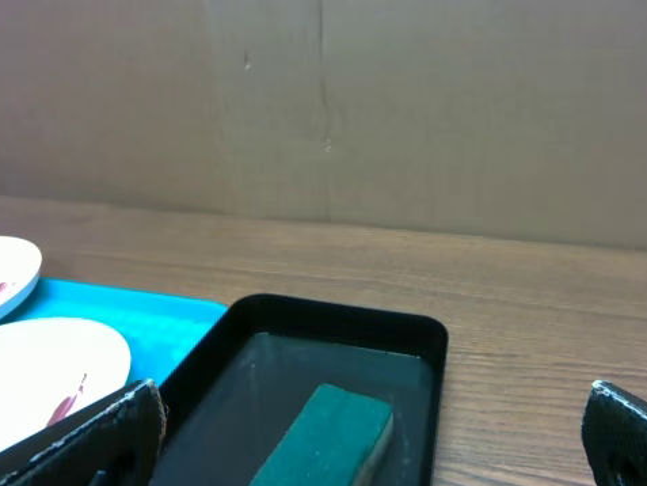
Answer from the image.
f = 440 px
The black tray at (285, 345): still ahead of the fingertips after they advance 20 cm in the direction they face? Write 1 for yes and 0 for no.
1
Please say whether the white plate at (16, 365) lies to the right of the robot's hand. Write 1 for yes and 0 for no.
0
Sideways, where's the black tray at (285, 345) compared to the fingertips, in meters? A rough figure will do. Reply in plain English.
Taken left-right from the claw, the black tray at (285, 345) is located 0.08 m left.
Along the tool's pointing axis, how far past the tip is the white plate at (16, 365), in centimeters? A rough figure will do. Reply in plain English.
The remaining forward travel before the fingers are even with the white plate at (16, 365) is 21 cm.
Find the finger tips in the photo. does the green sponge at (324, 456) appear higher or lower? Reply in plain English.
The green sponge at (324, 456) is lower in the photo.
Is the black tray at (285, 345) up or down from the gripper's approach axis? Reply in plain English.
For pointing at the black tray at (285, 345), the required vertical shift in the end effector's frame is down.
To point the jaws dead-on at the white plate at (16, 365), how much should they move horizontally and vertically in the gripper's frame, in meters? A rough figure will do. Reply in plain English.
The alignment correction needed for the white plate at (16, 365) in the gripper frame is 0.29 m left and 0.17 m down.
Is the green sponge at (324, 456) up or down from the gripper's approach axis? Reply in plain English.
To aim directly at the green sponge at (324, 456), the end effector must shift, in its own frame, down.
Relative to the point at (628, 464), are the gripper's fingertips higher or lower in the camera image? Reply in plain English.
The gripper's fingertips are higher in the camera image.
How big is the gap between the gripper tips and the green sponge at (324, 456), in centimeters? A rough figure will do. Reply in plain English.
Straight-line range from the fingertips to the green sponge at (324, 456): 19 cm.
